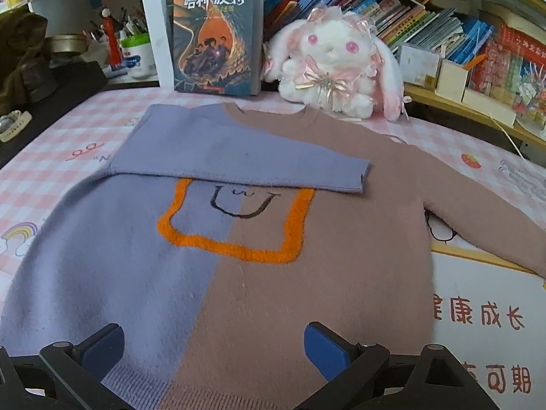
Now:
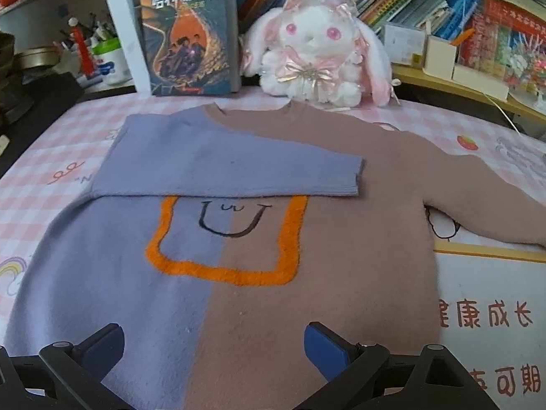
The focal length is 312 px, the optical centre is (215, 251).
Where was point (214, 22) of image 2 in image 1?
[241, 26]
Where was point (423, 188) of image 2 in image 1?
[425, 195]
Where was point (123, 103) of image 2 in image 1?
[145, 95]
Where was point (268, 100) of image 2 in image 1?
[285, 105]
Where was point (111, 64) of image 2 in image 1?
[138, 58]
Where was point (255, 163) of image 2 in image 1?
[268, 157]
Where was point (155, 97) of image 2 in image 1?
[177, 92]
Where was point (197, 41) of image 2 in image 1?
[223, 43]
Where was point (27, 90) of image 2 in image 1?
[53, 73]
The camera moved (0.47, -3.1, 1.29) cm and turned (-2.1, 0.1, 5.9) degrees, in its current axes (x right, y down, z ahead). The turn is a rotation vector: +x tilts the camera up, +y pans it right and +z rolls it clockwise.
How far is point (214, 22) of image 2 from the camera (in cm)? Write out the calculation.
Same point in image 1: (241, 26)
Lens distortion: too large to triangulate
Estimated depth ≈ 37.9 cm
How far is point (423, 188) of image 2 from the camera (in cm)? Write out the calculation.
Same point in image 1: (425, 195)
Lens distortion: too large to triangulate
Estimated depth ≈ 27.9 cm
